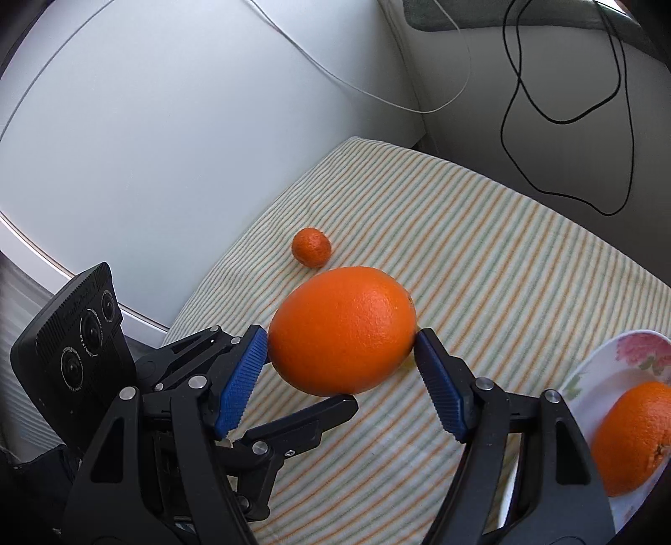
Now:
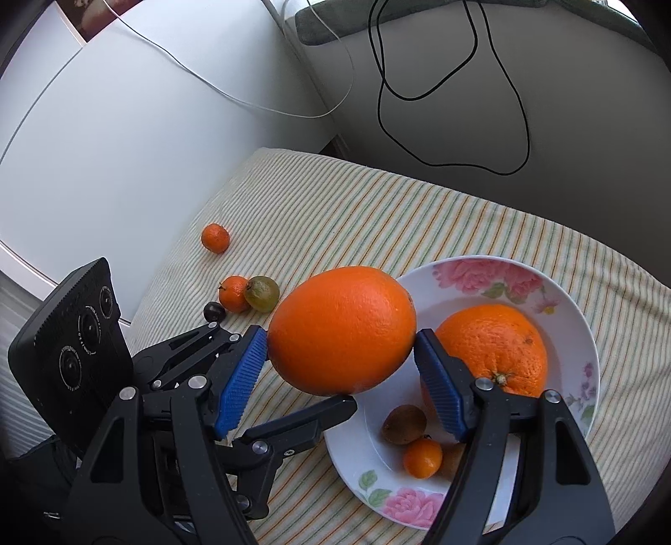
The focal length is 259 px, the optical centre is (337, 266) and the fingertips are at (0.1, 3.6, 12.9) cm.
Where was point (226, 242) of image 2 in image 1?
[328, 255]
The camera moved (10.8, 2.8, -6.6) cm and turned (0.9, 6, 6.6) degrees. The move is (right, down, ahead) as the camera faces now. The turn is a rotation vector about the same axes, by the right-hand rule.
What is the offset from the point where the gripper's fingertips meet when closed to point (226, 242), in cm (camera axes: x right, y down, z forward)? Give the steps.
Same point in image 1: (328, 255)
Lens distortion: too large to triangulate
Estimated depth ≈ 31.0 cm
Right of the camera ≈ -14.2 cm
Down from the camera ≈ -3.1 cm
Offset = (right, down, depth) − fingertips = (-14.2, -3.1, 31.0) − (0.1, 3.6, 12.9) = (-14.3, -6.7, 18.1) cm
If I closed now, would that point be between the fingertips? no
